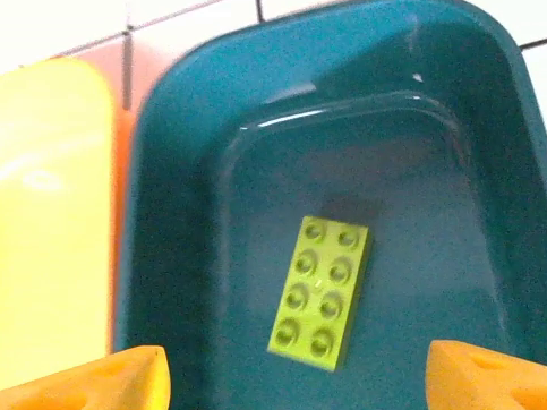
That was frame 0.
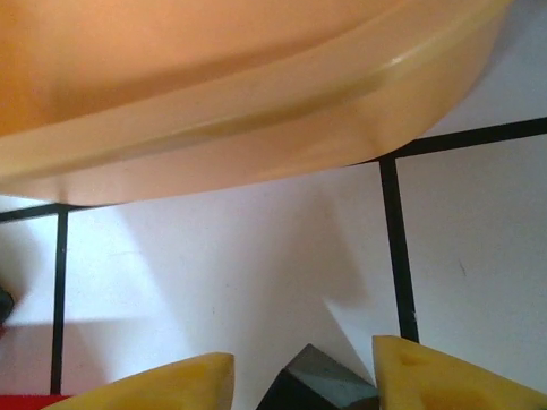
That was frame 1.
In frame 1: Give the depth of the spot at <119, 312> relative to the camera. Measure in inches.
~5.0 inches
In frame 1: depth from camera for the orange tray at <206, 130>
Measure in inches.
~2.1 inches
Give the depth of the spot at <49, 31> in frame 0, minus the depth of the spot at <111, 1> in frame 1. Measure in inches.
8.1 inches
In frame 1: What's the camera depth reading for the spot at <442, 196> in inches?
~4.0 inches
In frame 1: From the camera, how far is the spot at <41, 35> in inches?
~5.9 inches
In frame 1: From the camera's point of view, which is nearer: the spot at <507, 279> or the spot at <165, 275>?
the spot at <507, 279>
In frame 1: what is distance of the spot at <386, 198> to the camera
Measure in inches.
~4.2 inches
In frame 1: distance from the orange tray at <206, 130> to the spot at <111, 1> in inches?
~4.6 inches
